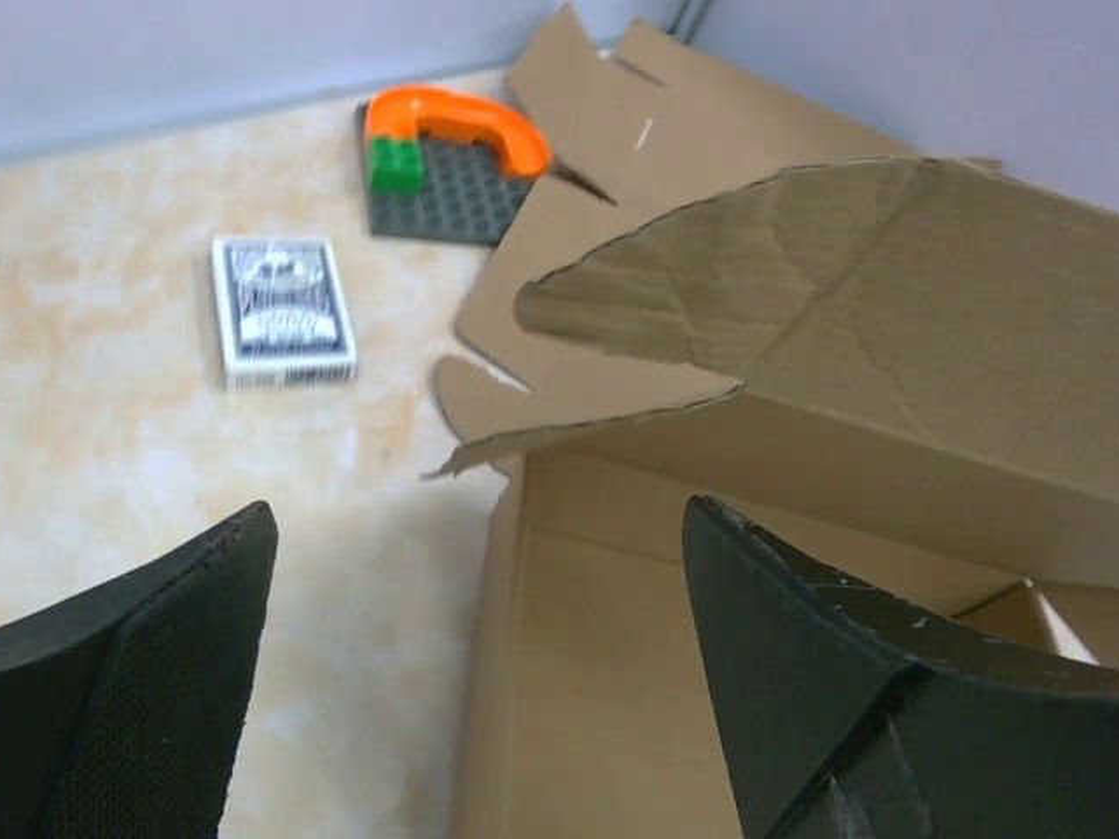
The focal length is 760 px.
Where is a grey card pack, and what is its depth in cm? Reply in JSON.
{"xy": [277, 284], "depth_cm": 40.0}
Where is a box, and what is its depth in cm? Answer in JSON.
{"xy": [812, 327], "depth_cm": 13.8}
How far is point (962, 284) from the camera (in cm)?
12.5
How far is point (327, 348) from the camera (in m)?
0.384
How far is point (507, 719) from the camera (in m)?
0.261
